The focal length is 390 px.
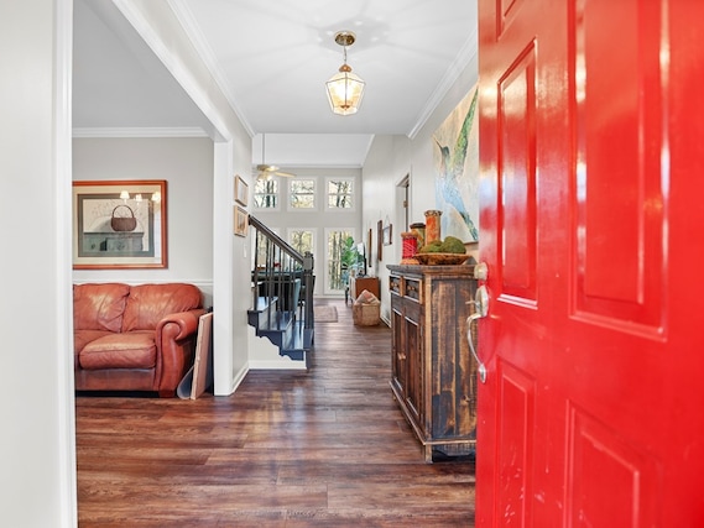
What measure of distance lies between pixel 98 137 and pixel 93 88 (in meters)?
1.06

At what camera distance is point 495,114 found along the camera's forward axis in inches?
43.3

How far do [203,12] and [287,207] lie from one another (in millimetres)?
8704

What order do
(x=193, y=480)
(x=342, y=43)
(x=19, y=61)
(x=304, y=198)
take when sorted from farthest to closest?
(x=304, y=198)
(x=342, y=43)
(x=193, y=480)
(x=19, y=61)

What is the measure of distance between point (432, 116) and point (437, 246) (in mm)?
1712

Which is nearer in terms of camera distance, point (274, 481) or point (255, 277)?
point (274, 481)

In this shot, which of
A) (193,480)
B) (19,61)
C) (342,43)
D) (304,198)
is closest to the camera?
(19,61)

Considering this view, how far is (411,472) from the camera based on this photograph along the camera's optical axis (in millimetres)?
2141

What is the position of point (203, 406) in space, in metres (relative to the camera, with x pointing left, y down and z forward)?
(1.20, 1.14, 3.06)

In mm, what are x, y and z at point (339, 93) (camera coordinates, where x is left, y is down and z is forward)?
(80, -1064, 2405)

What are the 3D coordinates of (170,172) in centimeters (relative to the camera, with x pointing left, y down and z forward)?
(194, -97, 402)

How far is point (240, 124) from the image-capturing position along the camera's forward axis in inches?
145

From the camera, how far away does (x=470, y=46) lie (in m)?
2.55

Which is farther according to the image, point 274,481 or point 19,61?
point 274,481

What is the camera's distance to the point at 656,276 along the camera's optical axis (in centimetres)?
58

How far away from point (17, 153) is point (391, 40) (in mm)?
2194

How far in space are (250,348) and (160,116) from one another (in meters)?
2.49

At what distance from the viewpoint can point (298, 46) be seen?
2.51 m

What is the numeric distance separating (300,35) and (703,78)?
2.35 metres

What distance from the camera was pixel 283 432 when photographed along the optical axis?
260 centimetres

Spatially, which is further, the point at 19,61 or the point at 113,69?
the point at 113,69

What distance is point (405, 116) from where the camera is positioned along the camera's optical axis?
3.83m

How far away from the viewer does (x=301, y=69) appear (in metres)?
2.81
